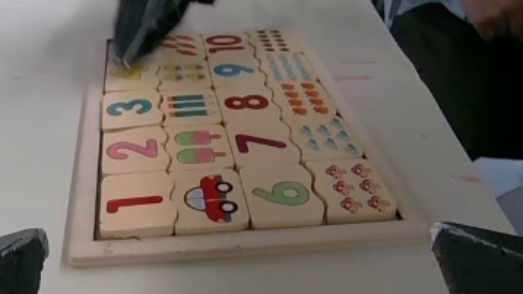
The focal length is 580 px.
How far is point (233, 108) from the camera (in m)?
0.275
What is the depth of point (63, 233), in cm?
21.0
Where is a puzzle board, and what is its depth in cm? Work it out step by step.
Position in the image: (224, 148)
Endpoints: (76, 154), (369, 135)
Span in pixels = sqrt((369 - 76)^2 + (154 - 135)^2) = 294 px
True span: about 13.2 cm
Depth = focal length * true span / span in pixels = 580 * 13.2 / 294 = 26.0 cm
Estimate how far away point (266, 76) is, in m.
0.304
